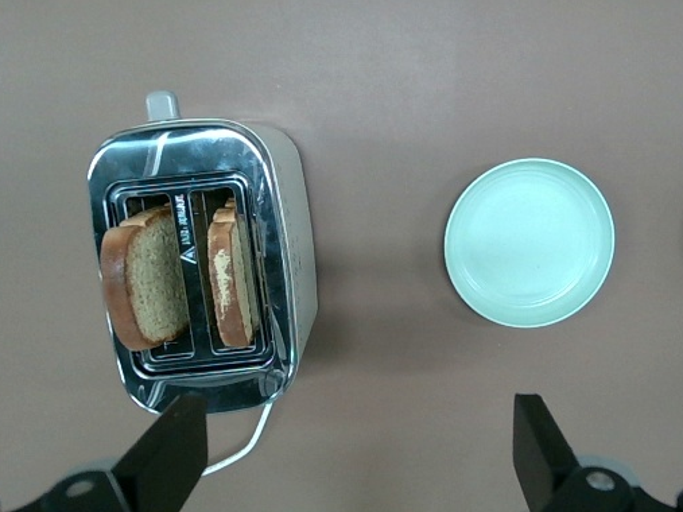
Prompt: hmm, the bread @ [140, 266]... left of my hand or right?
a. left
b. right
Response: a

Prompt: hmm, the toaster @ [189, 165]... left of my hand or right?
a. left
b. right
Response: a

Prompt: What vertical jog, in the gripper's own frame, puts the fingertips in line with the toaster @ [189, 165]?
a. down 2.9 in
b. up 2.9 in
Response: b

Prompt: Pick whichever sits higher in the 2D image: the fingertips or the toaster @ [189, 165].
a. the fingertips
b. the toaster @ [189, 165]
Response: b

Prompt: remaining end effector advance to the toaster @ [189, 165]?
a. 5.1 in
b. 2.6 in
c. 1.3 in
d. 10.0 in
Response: d

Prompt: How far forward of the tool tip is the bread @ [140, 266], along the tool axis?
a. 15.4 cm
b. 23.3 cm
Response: b

